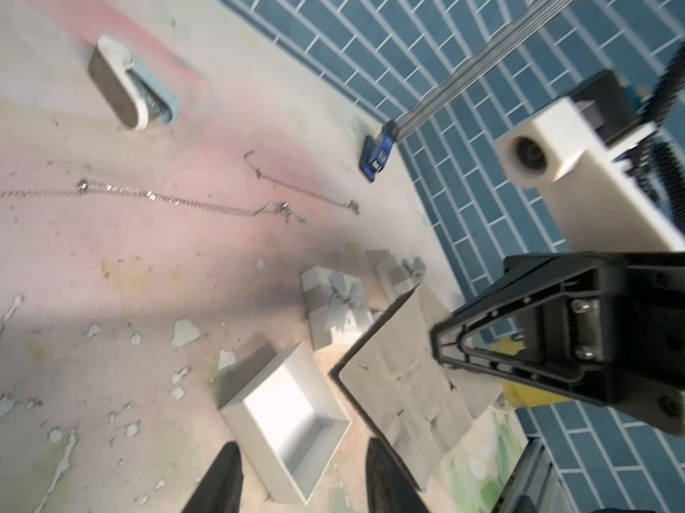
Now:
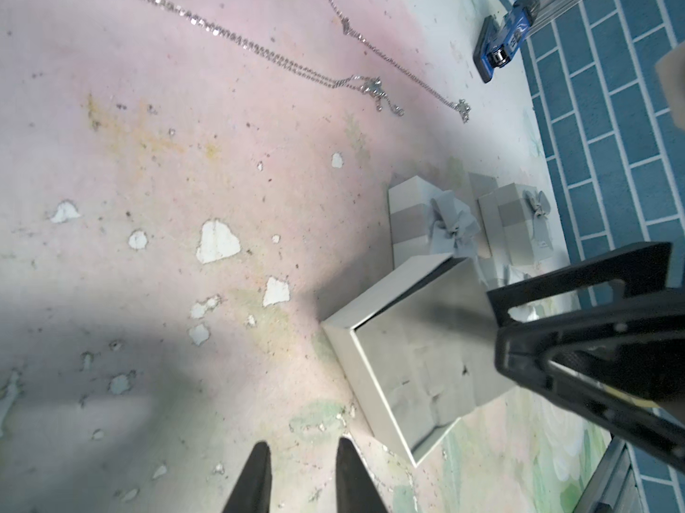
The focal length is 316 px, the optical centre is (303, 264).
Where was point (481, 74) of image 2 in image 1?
[366, 177]
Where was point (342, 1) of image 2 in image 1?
[254, 157]
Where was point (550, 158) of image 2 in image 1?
[436, 224]
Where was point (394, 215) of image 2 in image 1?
[306, 293]
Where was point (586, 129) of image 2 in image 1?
[455, 201]
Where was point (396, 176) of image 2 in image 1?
[304, 266]
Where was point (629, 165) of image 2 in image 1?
[488, 224]
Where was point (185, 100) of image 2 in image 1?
[157, 248]
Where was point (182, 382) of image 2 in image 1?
[170, 425]
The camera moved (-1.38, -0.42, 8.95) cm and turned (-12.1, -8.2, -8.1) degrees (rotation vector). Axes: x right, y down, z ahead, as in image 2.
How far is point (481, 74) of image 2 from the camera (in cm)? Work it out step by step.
Same point in image 1: (366, 177)
Lens distortion: small, but non-square pixels can throw off triangulation
Depth by eye ≈ 40.2 cm
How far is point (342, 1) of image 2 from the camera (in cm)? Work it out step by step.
Same point in image 1: (254, 157)
Lens distortion: small, but non-square pixels can throw off triangulation
Depth by eye ≈ 23.1 cm
